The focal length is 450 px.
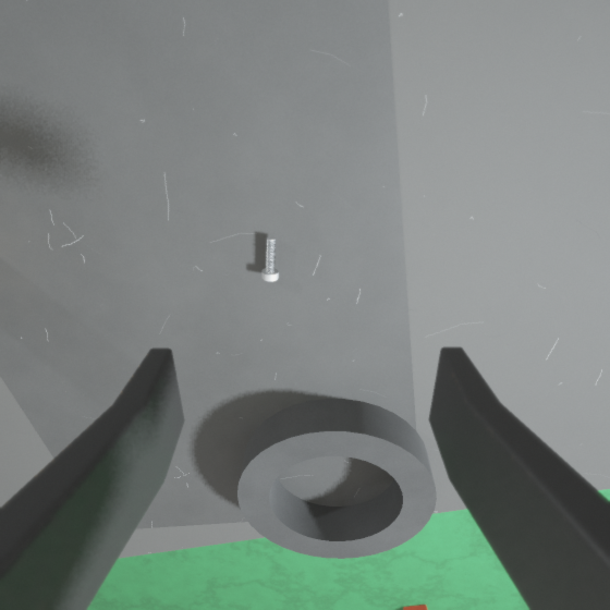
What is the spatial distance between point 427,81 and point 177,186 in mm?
108

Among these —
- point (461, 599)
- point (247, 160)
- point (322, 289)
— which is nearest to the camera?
point (247, 160)

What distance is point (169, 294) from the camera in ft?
0.727

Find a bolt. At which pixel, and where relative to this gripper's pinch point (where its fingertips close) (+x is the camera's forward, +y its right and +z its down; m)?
(269, 268), offset (0.095, -0.016, -0.036)

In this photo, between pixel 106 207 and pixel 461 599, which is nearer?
pixel 106 207

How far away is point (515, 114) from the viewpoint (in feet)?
0.570

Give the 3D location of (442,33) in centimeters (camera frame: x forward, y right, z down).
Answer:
(16.1, 4.9, -9.6)

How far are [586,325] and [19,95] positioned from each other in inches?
10.54

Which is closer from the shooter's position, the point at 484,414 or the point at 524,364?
the point at 484,414

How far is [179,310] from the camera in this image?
0.742 feet

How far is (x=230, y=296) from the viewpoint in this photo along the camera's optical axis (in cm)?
22.1

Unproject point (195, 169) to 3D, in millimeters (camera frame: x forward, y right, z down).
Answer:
(190, -46, -57)

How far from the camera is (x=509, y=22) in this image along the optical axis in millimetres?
159

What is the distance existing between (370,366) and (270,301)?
0.210ft

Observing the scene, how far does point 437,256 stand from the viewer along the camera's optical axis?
20.5 centimetres

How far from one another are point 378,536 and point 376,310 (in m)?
0.147

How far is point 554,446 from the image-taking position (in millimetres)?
262

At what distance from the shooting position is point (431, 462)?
0.274 meters
